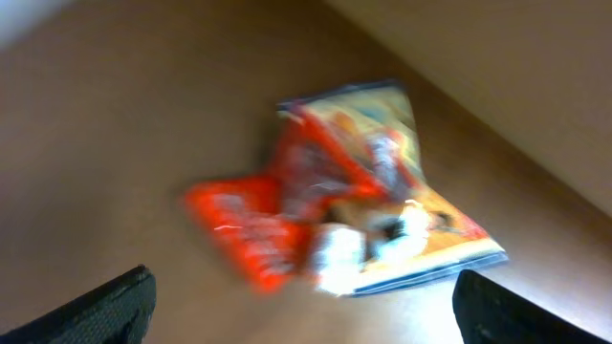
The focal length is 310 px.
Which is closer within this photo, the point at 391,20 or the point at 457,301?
the point at 457,301

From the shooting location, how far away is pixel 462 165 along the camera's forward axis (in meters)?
0.375

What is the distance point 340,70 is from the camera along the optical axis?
387 mm

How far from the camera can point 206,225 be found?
311mm

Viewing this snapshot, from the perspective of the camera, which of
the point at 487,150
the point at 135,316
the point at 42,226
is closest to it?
the point at 135,316

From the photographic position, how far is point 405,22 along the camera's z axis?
1.246ft

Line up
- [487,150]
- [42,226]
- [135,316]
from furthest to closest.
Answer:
[487,150]
[42,226]
[135,316]

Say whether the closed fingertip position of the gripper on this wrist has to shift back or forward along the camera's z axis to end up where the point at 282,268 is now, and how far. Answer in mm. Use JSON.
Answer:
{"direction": "forward", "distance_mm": 211}

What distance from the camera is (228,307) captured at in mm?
294

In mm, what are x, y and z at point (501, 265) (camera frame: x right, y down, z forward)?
(225, 106, 348)

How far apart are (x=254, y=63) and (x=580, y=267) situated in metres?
0.455

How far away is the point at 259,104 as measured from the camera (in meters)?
0.357

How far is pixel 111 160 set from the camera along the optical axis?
315 mm

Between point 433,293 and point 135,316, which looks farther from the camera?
point 433,293

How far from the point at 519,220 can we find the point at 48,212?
1.664ft

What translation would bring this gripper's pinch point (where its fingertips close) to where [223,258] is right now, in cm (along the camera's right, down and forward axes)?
(-7.9, 5.1, 21.1)

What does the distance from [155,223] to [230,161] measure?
0.097 m

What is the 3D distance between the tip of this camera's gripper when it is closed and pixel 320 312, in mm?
235

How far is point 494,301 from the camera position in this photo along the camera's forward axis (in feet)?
0.246

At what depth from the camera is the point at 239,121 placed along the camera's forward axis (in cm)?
34.8

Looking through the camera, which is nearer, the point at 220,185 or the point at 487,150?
the point at 220,185

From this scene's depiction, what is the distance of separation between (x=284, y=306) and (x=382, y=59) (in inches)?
12.49

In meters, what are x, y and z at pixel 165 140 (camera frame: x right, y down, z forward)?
(-0.146, -0.032, 0.329)

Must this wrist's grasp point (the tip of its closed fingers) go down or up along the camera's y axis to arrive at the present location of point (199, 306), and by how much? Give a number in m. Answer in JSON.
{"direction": "down", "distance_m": 0.092}

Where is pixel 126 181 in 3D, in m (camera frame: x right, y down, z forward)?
(-0.179, 0.010, 0.312)

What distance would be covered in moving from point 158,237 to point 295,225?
134 millimetres

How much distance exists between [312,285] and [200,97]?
0.236 meters
